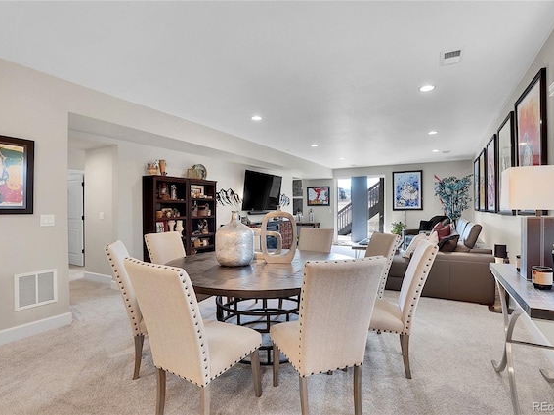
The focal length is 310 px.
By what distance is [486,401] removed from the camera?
1.84 meters

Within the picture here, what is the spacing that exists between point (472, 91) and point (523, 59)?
27.7 inches

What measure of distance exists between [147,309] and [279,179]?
6.89m

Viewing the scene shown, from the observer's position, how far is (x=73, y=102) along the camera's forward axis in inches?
127

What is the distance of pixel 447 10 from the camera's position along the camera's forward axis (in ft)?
6.39

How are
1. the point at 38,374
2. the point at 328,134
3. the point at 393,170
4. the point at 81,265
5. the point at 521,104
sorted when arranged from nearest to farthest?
the point at 38,374, the point at 521,104, the point at 328,134, the point at 81,265, the point at 393,170

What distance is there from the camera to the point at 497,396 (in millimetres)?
1882

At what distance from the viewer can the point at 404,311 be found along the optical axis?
209 centimetres

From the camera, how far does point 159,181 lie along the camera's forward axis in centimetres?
491

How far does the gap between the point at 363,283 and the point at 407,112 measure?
3281 millimetres

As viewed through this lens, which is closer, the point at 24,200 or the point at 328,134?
the point at 24,200

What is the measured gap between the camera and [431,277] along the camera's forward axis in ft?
12.8

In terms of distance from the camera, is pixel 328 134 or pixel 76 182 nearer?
pixel 328 134

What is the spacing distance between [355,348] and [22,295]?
305 cm

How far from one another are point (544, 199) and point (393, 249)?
1222 millimetres

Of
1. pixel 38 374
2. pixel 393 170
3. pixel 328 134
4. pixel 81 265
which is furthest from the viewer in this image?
pixel 393 170

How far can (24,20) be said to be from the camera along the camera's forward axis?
7.15 ft

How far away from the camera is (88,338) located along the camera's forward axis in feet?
9.35

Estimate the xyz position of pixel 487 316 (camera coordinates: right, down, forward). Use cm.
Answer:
(225, 117, 326)

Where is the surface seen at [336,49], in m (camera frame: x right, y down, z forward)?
(0.48, -1.26, 2.46)

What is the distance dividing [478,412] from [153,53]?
11.0 feet

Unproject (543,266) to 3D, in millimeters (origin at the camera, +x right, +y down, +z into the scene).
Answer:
(1534, 337, 1743)
